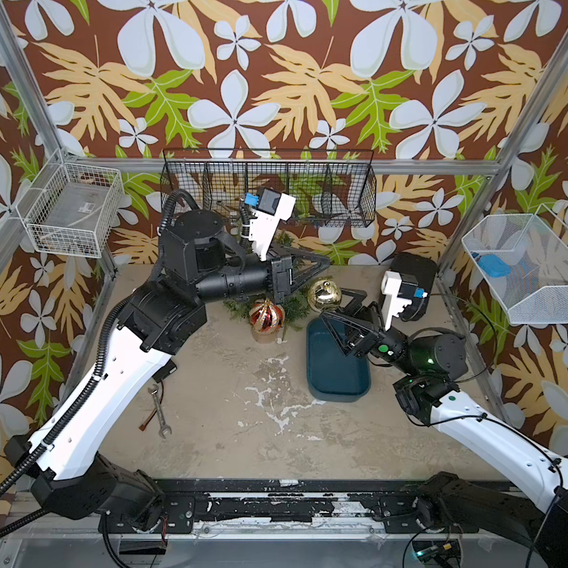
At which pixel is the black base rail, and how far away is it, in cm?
(296, 505), 77.4 cm
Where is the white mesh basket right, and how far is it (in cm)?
(551, 278), 80.1 cm
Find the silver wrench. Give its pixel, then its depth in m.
(153, 389), 0.939 m
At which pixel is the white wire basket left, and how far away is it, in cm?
(73, 209), 87.4 cm
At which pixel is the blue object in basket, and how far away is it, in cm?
(493, 264), 88.0 cm
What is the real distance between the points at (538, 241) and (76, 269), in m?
1.256
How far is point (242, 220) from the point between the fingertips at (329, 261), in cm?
14.2
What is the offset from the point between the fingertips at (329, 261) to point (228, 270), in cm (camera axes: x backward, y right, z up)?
5.1, -14.2, -1.7
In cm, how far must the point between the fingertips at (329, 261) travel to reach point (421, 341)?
19.9
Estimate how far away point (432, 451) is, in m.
0.847
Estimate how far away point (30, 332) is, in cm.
84.4
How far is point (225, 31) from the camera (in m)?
0.728
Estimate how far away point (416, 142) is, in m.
0.921
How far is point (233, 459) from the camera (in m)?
0.838
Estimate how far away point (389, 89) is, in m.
0.811
